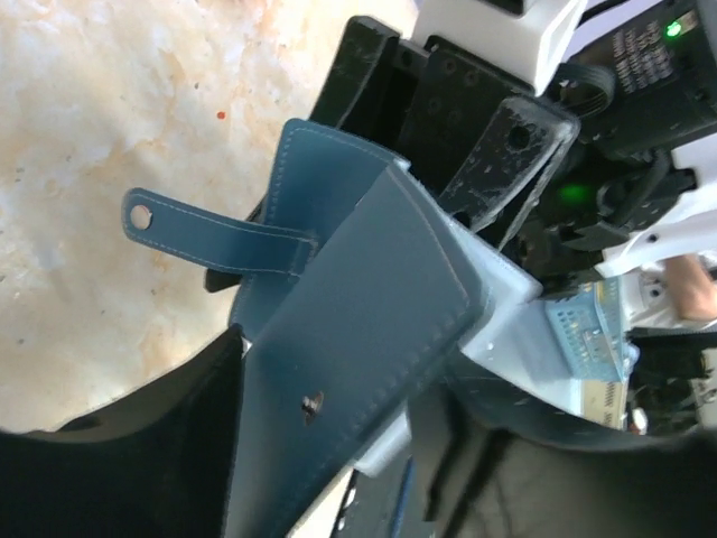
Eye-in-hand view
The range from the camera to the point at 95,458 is 51mm.
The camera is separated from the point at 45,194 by 201mm.
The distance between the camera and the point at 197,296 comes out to 260mm.
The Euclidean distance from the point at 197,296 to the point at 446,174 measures 150mm.
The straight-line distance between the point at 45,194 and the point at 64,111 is 42mm.
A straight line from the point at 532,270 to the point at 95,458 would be 451mm long.
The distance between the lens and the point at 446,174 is 188mm.
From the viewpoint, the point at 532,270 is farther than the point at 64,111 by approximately 246mm.
